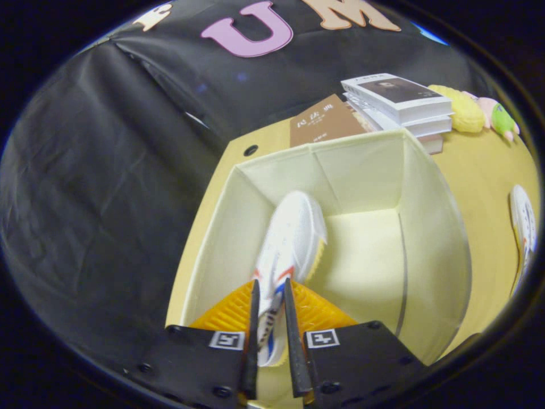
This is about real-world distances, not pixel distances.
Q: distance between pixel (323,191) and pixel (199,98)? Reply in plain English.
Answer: It's about 76.5 cm.
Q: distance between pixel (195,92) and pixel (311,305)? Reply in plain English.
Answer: It's about 88.6 cm.
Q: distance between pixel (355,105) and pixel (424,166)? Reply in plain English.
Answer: It's about 36.3 cm.
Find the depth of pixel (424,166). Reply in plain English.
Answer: Maybe 10.7 cm.
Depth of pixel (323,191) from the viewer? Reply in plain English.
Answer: It's roughly 22.0 cm from the lens.
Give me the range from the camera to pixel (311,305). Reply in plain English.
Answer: 9.6 cm from the camera.
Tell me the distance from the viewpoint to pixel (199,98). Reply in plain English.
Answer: About 64.1 cm.
